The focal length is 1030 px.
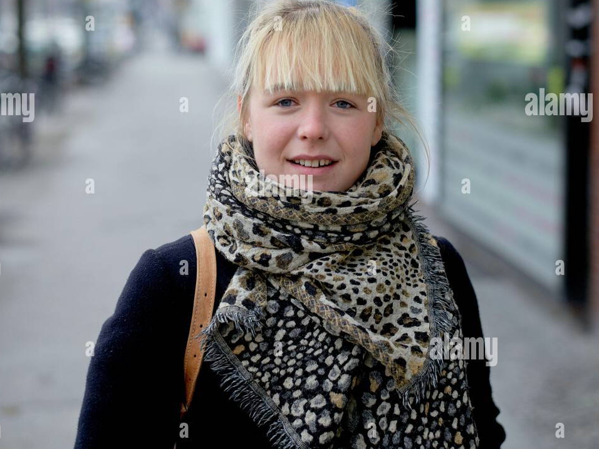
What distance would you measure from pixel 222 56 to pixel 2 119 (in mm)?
28811

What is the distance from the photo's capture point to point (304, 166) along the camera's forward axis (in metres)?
1.91

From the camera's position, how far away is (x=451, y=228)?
9727mm

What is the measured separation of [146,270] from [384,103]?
0.56m

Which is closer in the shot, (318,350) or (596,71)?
(318,350)

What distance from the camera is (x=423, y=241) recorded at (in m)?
2.06

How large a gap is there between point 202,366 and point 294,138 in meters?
0.45

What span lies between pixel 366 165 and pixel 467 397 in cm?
49

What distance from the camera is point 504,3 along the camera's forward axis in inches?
323

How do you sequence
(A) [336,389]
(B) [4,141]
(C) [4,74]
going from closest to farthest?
(A) [336,389], (B) [4,141], (C) [4,74]

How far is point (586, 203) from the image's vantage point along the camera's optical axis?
6466mm

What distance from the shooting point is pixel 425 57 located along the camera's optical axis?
36.7ft

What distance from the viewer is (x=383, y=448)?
6.11 ft

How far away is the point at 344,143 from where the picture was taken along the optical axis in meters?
1.91

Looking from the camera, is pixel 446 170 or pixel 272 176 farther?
pixel 446 170

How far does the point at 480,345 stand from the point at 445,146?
8379mm

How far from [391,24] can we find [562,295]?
6194 millimetres

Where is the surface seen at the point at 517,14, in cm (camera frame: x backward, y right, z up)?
(-787, 165, 160)

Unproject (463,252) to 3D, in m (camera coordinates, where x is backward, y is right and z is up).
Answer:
(-8.81, 1.40, -0.23)

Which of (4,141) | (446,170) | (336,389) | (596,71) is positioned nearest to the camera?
(336,389)

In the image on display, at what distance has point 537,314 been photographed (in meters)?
6.88

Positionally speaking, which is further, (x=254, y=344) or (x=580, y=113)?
(x=580, y=113)

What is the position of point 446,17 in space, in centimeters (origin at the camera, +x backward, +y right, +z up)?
(-1021, 145, 204)
